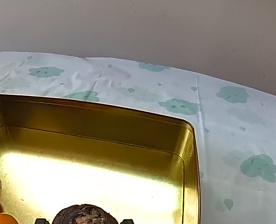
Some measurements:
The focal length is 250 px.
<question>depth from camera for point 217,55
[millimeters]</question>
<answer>576</answer>
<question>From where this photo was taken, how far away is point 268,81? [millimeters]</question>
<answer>577</answer>
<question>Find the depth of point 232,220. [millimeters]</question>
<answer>217</answer>
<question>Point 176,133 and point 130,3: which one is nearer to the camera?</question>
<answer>point 176,133</answer>
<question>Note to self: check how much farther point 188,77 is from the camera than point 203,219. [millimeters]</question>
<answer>247</answer>
